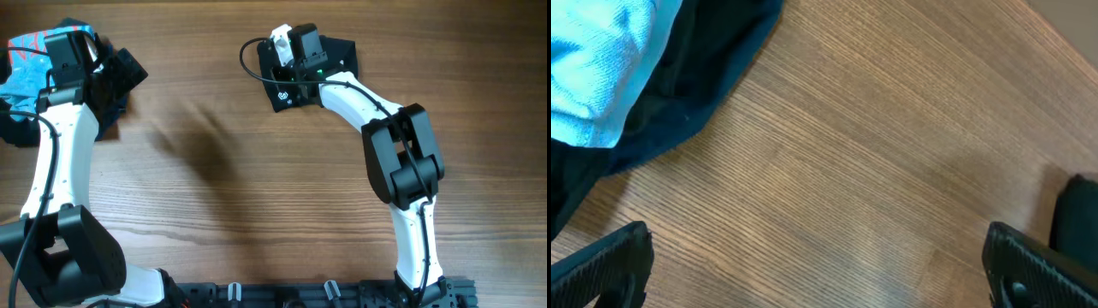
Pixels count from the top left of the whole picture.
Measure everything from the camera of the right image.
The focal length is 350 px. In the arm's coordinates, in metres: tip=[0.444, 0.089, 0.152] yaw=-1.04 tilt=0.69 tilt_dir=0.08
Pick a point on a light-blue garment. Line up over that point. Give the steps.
Light-blue garment: at (567, 32)
Where the gripper would land: (742, 196)
Offset right in the image ≈ -0.074 m
Offset up in the image ≈ 0.061 m
Image right, in the arm's axes = (cos(yaw), sin(yaw)) = (cos(-1.04), sin(-1.04)) = (0.506, -0.862)
Image up, in the arm's axes = (-sin(yaw), cos(yaw)) = (0.862, 0.506)
Move = offset right × image right + offset up × image up = -0.074 × (0.506, -0.862) + 0.061 × (0.862, 0.506) = (0.015, 0.095) m
New position = tip + move = (0.444, 0.089) + (0.015, 0.095) = (0.459, 0.184) m
Length of the move = √(0.015² + 0.095²) = 0.096 m
Lined up to begin with (within 0.02 m)? 0.096 ≥ 0.02, so no
